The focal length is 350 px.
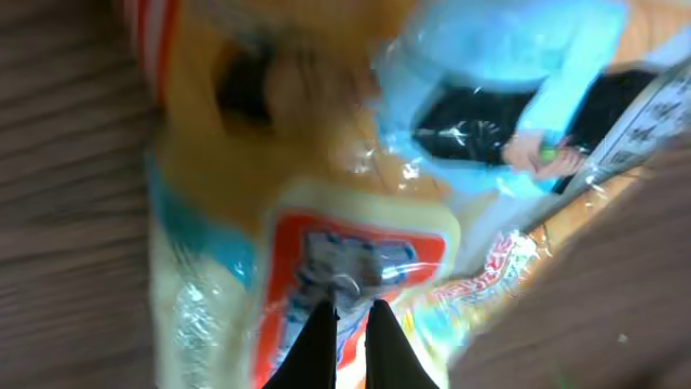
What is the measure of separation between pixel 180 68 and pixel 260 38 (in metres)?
0.024

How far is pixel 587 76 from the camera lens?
126 mm

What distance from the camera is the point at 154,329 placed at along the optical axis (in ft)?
0.493

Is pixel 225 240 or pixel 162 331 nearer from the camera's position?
pixel 225 240

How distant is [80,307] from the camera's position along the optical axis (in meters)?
0.136

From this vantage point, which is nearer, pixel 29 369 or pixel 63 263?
pixel 63 263

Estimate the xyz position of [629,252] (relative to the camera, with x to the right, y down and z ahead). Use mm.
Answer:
(159, 32, 195)

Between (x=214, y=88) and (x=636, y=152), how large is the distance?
0.175m

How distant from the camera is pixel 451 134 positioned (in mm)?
125

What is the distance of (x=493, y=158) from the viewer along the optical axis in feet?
0.443

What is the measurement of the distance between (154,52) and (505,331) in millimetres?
227

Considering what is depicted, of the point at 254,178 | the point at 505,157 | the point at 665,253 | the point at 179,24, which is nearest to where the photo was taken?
the point at 179,24

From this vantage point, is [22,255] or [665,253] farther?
[665,253]

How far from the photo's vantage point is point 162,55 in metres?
0.096

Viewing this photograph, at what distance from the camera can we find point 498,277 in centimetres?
17.6

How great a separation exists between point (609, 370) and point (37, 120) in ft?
1.271

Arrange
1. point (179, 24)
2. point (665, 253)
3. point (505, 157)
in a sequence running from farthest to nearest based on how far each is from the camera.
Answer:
point (665, 253) → point (505, 157) → point (179, 24)

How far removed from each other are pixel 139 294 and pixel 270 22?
115mm

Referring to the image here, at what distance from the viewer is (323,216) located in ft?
0.389

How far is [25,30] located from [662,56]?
200 millimetres

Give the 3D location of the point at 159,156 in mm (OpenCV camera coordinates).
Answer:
(-59, -12, 110)

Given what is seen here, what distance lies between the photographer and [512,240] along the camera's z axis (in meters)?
0.165

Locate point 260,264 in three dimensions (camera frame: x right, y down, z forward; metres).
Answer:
(-0.030, 0.024, 0.124)
